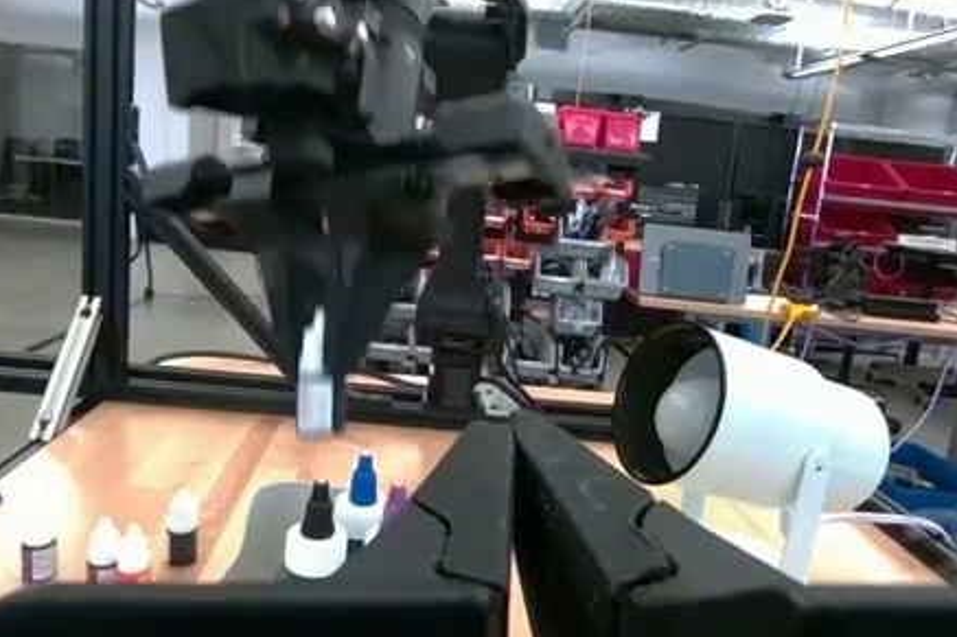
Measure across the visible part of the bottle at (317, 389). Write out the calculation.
True size ~ 5.2 cm
Edge pixels: (317, 305), (317, 436)
Apparent size = 436 - 305 = 131 px
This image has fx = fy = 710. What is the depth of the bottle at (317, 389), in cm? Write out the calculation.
Depth = focal length * true size / apparent size = 710 * 5.2 / 131 = 28.2 cm
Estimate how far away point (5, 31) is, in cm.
462.3
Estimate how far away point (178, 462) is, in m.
0.60
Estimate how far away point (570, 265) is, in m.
2.30
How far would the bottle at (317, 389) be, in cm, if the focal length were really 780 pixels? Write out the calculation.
Depth = focal length * true size / apparent size = 780 * 5.2 / 131 = 31.0 cm
